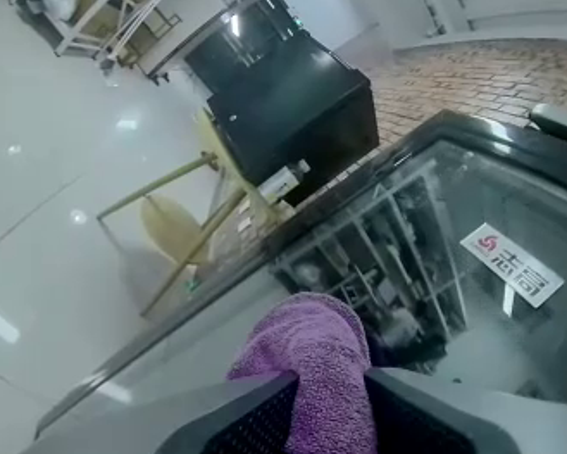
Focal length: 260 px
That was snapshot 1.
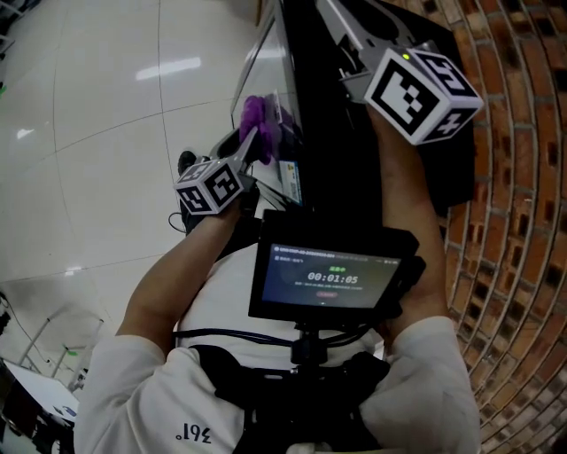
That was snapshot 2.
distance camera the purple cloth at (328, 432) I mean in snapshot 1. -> around 0.08m
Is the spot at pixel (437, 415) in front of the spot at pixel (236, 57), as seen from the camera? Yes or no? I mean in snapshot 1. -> yes
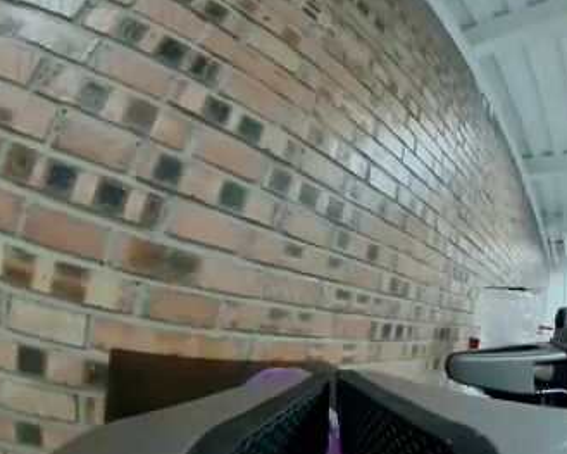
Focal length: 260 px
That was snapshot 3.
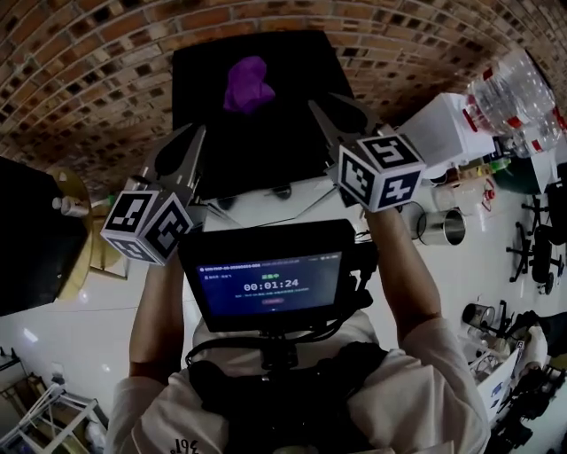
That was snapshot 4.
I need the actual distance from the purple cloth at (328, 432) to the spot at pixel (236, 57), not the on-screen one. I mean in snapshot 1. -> around 4.33m
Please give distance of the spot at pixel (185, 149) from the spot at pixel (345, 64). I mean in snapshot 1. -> around 2.16m
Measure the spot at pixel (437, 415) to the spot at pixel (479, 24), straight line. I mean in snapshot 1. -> around 2.93m
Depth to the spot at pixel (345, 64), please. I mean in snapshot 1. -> around 0.74m
